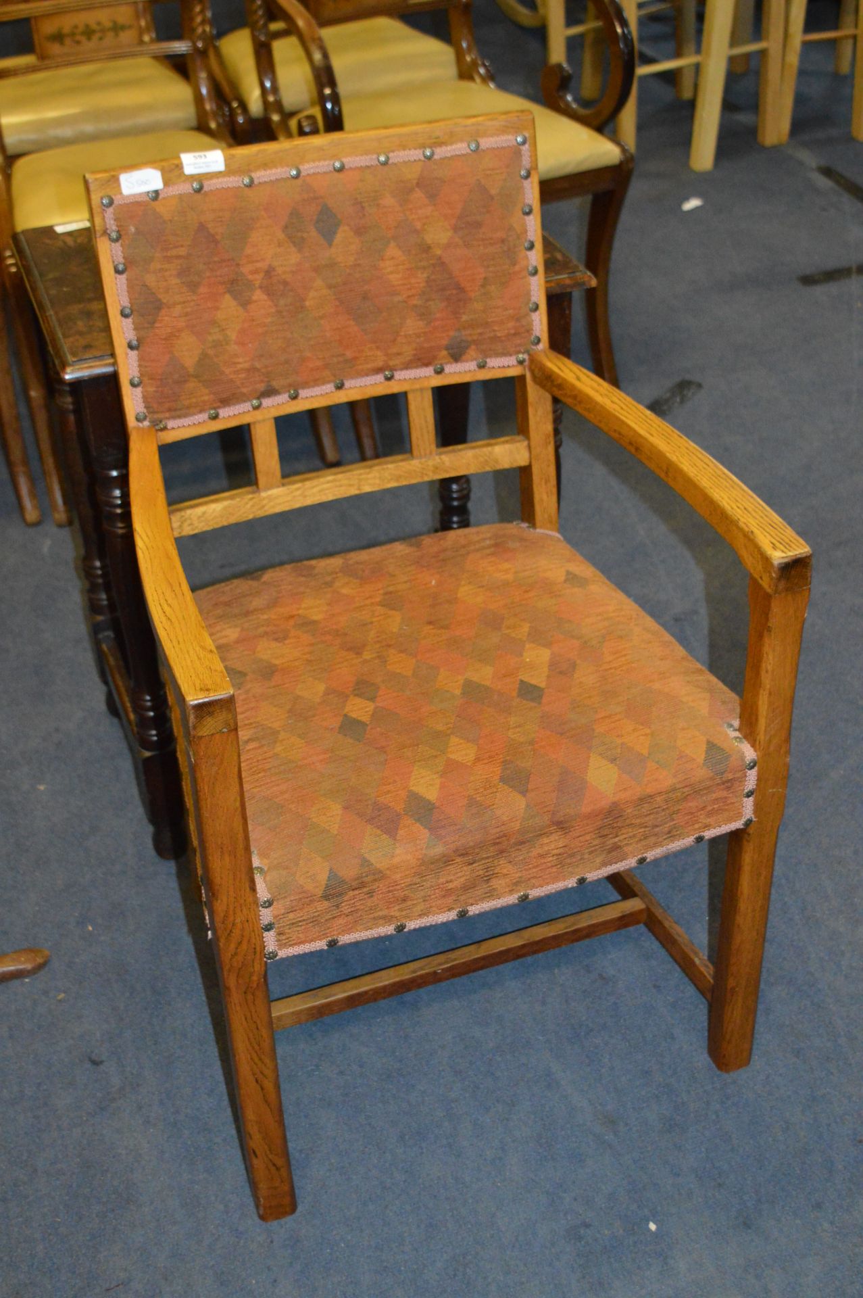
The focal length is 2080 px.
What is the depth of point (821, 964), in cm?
220.0
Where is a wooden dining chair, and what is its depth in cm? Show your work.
Position in the image: (423, 635)
Edge pixels: (291, 145), (719, 1063)
Apparent size = √((719 - 291)² + (1063 - 145)²) = 1013 px
True size ≈ 94.2 cm
Distance from the camera = focal length × true size / apparent size = 2080 × 94.2 / 1013 = 193.4 cm
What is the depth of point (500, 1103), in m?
2.077
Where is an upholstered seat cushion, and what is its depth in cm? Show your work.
Position in the image: (462, 731)
Edge pixels: (240, 735), (734, 731)
Apparent size = √((734 - 240)² + (735 - 731)²) = 494 px
True size ≈ 44.6 cm
Distance from the camera = focal length × true size / apparent size = 2080 × 44.6 / 494 = 187.8 cm
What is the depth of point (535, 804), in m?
1.817
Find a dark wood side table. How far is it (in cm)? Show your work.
Position in the image: (103, 513)
Edge pixels: (51, 227), (170, 856)
Apparent size = √((170 - 51)² + (856 - 227)²) = 640 px
True size ≈ 68.3 cm
Distance from the camera = focal length × true size / apparent size = 2080 × 68.3 / 640 = 222.0 cm
